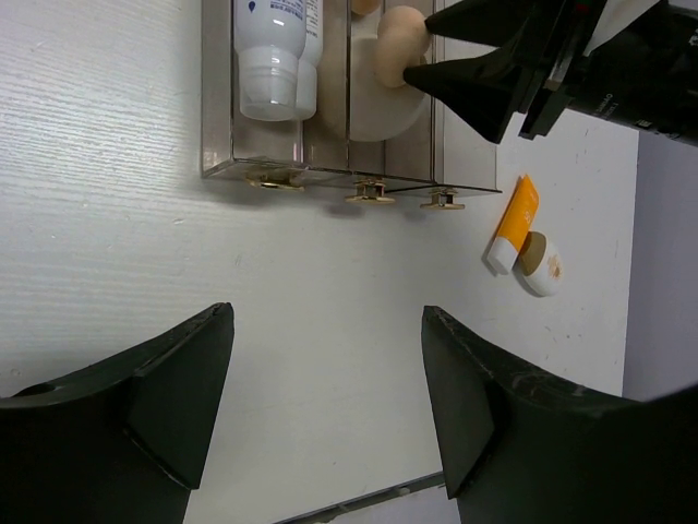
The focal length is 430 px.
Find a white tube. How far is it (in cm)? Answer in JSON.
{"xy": [269, 26], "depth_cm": 23.0}
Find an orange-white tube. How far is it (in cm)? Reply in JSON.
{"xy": [517, 221], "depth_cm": 46.4}
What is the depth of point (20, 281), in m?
0.234
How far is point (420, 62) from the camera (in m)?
0.294
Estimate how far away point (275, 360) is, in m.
0.325
